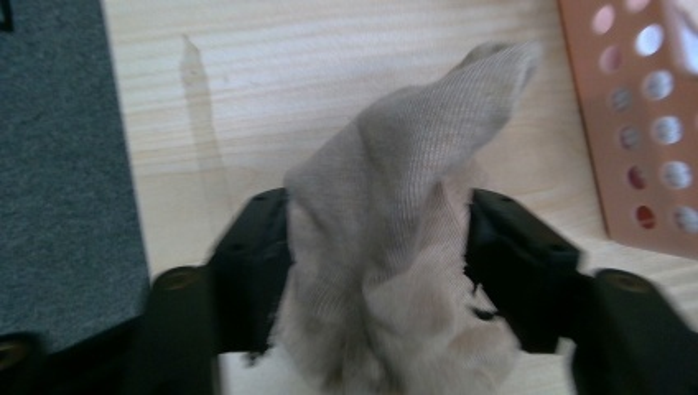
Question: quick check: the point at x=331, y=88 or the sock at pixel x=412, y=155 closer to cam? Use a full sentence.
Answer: Between the point at x=331, y=88 and the sock at pixel x=412, y=155, the one that comes first in depth is the sock at pixel x=412, y=155.

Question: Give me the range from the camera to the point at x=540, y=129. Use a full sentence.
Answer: From the lens, the point at x=540, y=129 is about 0.155 m away.

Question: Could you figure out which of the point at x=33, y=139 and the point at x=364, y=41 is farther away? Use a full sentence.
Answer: Of the point at x=33, y=139 and the point at x=364, y=41, the one sitting further away is the point at x=33, y=139.

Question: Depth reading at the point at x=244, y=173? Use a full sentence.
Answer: The point at x=244, y=173 has a depth from the camera of 0.147 m.

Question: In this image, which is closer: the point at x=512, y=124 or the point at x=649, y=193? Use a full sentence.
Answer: Out of the point at x=512, y=124 and the point at x=649, y=193, closest to the camera is the point at x=649, y=193.

